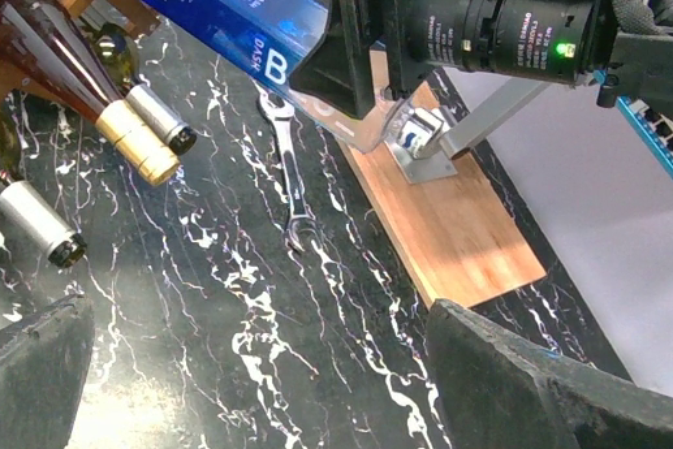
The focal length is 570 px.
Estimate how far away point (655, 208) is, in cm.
71.7
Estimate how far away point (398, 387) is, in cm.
58.2
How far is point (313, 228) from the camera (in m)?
0.636
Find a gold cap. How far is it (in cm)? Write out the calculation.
Location: (121, 125)
Edges: (106, 110), (170, 176)
Apparent span = √((170 − 106)² + (176 − 110)²) = 92 px
Actual span ≈ 6.6 cm
Distance = focal length × actual span / apparent span = 570 × 6.6 / 92 = 40.9 cm
